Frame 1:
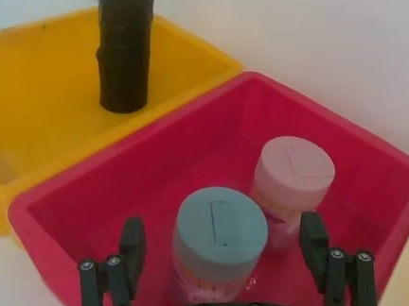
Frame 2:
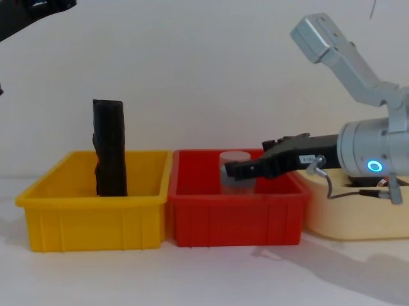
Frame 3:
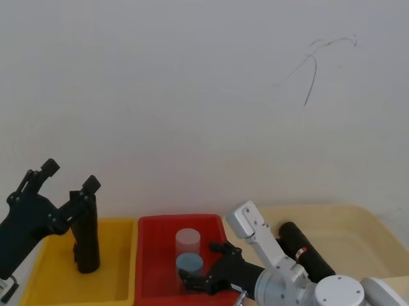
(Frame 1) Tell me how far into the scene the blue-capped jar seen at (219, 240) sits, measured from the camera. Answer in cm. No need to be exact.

Roughly 19 cm

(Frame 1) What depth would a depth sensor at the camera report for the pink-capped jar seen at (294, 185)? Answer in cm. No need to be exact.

Roughly 23 cm

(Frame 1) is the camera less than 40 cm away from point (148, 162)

Yes

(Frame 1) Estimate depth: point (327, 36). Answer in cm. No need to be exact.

Roughly 36 cm

